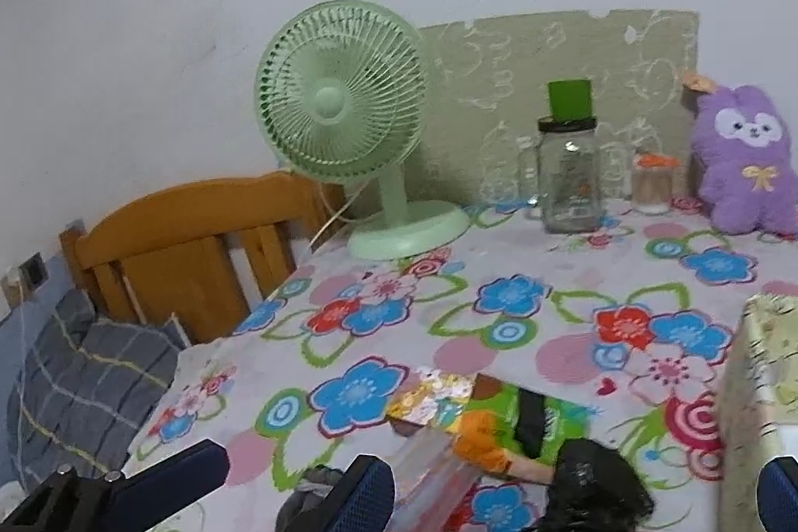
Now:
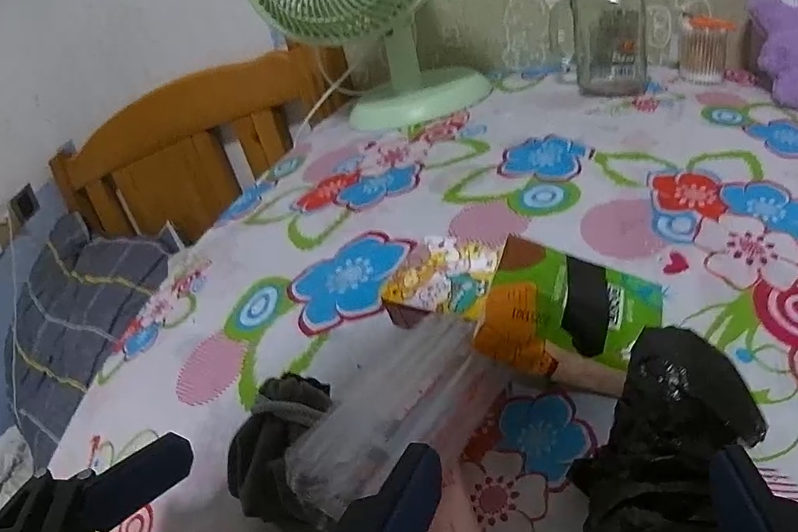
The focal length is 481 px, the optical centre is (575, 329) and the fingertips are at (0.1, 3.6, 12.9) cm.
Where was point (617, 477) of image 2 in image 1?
out of view
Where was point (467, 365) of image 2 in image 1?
[449, 464]
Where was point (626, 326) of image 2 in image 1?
[557, 437]
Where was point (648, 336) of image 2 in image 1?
[567, 445]
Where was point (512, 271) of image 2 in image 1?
[479, 400]
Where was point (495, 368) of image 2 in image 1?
[469, 466]
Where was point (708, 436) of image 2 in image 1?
[609, 509]
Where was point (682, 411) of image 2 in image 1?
[585, 492]
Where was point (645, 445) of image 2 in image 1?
[564, 515]
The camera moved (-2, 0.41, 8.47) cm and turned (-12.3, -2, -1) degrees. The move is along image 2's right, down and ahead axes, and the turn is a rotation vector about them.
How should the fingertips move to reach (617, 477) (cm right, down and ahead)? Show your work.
Match in image 1: out of view, so can't triangulate
Depth: about 14.6 cm
Right of the camera: about 1.4 cm
Down from the camera: about 4.7 cm
Offset = (right, down, depth) - fingertips = (1.4, 4.7, 14.6) - (0.1, 3.6, 12.9) = (1.3, 1.1, 1.7) cm
Would the fingertips close on that exact spot? maybe
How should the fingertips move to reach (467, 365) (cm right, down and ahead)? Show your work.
Match in image 1: (449, 464)
Lens distortion: too large to triangulate
Depth: about 18.1 cm
Right of the camera = (x - centre x) * depth / focal length = (467 - 575) * 18.1 / 481 = -4.1 cm
Down from the camera = (y - centre y) * depth / focal length = (365 - 329) * 18.1 / 481 = 1.4 cm
Offset = (right, down, depth) - fingertips = (-4.1, 1.4, 18.1) - (0.1, 3.6, 12.9) = (-4.2, -2.2, 5.2) cm
Would the fingertips close on that exact spot? no
